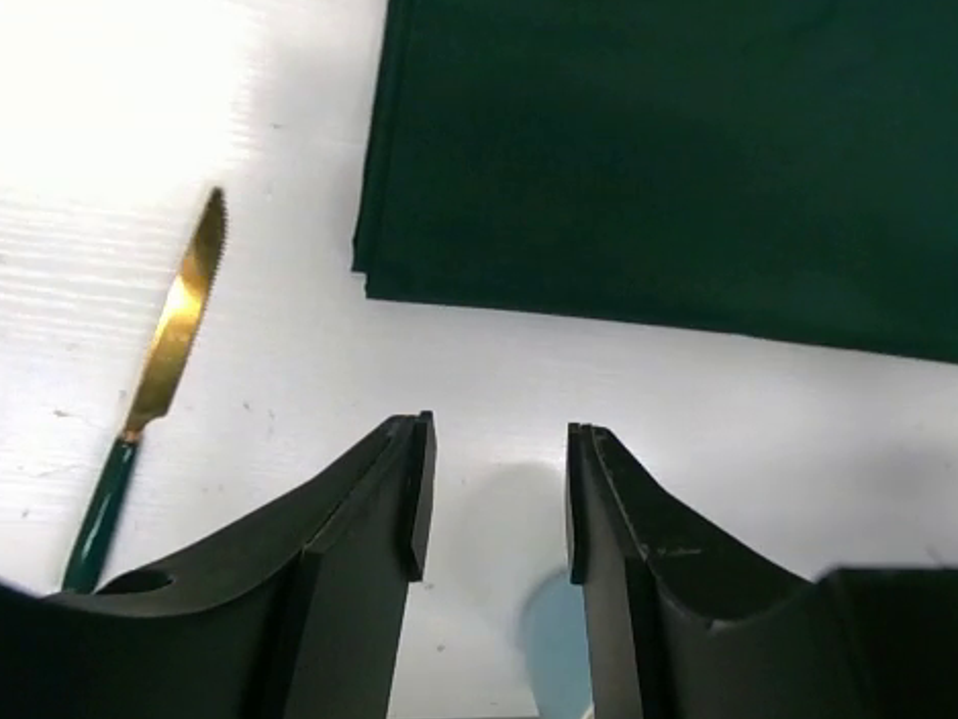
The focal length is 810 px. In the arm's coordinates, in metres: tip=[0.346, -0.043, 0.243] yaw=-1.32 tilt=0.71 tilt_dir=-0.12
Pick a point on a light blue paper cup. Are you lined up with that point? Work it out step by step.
Light blue paper cup: pixel (556, 652)
Spot straight below the gripper: (368, 279)
Error right in the image ~ 0.079 m
Error up in the image ~ -0.180 m
Image right, in the arm's axes = (cos(yaw), sin(yaw)) = (cos(-1.32), sin(-1.32)) = (0.248, -0.969)
Image up, in the arm's axes = (-sin(yaw), cos(yaw)) = (0.969, 0.248)
Move = error right * image right + error up * image up = 0.079 * (0.248, -0.969) + (-0.180) * (0.969, 0.248) = (-0.155, -0.121) m
Target = tip + move = (0.346, -0.043) + (-0.155, -0.121) = (0.191, -0.164) m
Distance to move = sqrt((-0.155)**2 + (-0.121)**2) = 0.197 m
Lined up (within 0.02 m)? 0.197 >= 0.02, so no
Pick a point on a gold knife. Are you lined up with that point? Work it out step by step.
Gold knife: pixel (188, 295)
Spot straight below the gripper: (368, 279)
Error right in the image ~ -0.075 m
Error up in the image ~ -0.007 m
Image right, in the arm's axes = (cos(yaw), sin(yaw)) = (cos(-1.32), sin(-1.32)) = (0.248, -0.969)
Image up, in the arm's axes = (-sin(yaw), cos(yaw)) = (0.969, 0.248)
Move = error right * image right + error up * image up = -0.075 * (0.248, -0.969) + (-0.007) * (0.969, 0.248) = (-0.025, 0.071) m
Target = tip + move = (0.346, -0.043) + (-0.025, 0.071) = (0.321, 0.028) m
Distance to move = sqrt((-0.025)**2 + 0.071**2) = 0.075 m
Lined up (within 0.02 m)? 0.075 >= 0.02, so no
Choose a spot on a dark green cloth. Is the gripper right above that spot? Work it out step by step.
Dark green cloth: pixel (824, 97)
Spot straight below the gripper: (368, 279)
Error right in the image ~ 0.226 m
Error up in the image ~ 0.083 m
Image right, in the arm's axes = (cos(yaw), sin(yaw)) = (cos(-1.32), sin(-1.32)) = (0.248, -0.969)
Image up, in the arm's axes = (-sin(yaw), cos(yaw)) = (0.969, 0.248)
Move = error right * image right + error up * image up = 0.226 * (0.248, -0.969) + 0.083 * (0.969, 0.248) = (0.136, -0.198) m
Target = tip + move = (0.346, -0.043) + (0.136, -0.198) = (0.482, -0.241) m
Distance to move = sqrt(0.136**2 + (-0.198)**2) = 0.240 m
Lined up (within 0.02 m)? 0.240 >= 0.02, so no
